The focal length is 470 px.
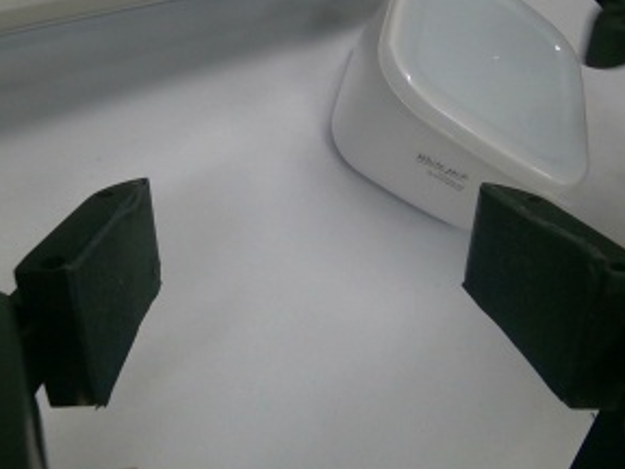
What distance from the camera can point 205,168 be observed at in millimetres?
203

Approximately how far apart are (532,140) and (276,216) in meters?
0.118

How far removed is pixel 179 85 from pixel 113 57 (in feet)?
0.100

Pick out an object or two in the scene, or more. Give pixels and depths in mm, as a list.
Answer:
- white container [474,83]: 209 mm

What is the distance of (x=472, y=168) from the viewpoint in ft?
0.659

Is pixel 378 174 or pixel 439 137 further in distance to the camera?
pixel 378 174

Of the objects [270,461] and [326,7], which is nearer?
[270,461]

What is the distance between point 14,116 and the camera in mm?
172

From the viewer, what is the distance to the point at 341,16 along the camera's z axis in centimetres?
29.7

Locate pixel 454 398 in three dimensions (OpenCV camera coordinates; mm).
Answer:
(62, 72, 214)

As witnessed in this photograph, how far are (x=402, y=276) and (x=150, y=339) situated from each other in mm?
121

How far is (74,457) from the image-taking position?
0.454ft

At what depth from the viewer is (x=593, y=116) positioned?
1.297ft

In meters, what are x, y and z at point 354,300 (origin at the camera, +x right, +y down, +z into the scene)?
(0.018, 0.029, 0.210)

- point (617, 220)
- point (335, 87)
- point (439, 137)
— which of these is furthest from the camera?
point (617, 220)

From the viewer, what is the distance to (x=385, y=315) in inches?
8.47

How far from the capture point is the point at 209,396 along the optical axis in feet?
0.539

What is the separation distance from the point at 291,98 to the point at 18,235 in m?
0.146
